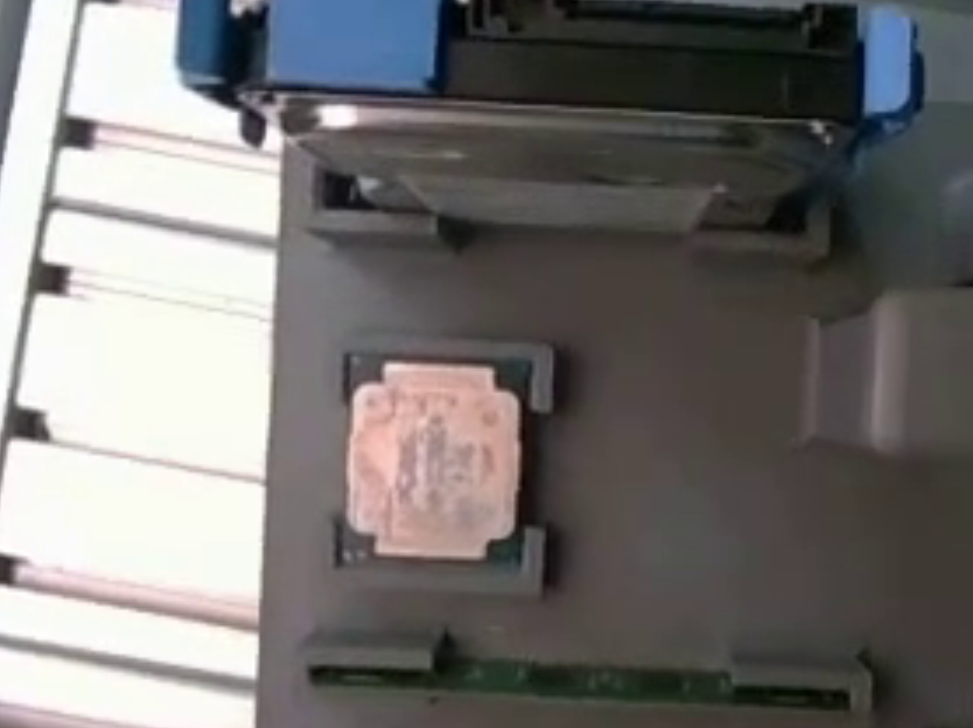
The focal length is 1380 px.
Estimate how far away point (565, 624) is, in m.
0.364
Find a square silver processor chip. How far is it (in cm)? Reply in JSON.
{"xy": [428, 425], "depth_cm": 35.0}
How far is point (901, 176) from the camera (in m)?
0.363
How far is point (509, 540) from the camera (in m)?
0.353
